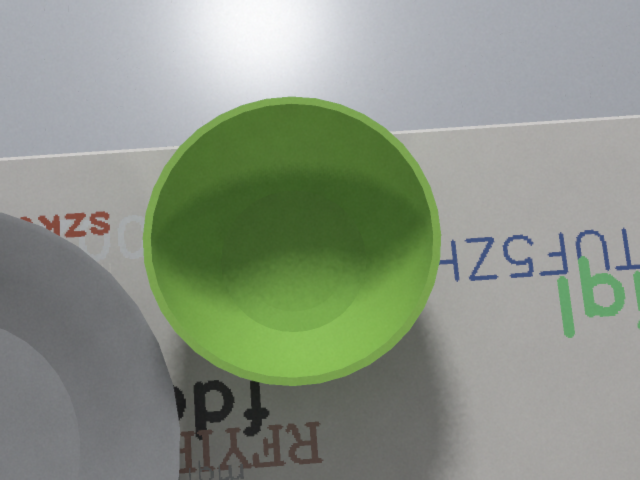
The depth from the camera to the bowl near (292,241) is 42.9 cm.
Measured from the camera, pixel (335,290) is 42.4 cm away.
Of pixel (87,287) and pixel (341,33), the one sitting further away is pixel (341,33).
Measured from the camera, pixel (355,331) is 41.0 cm away.
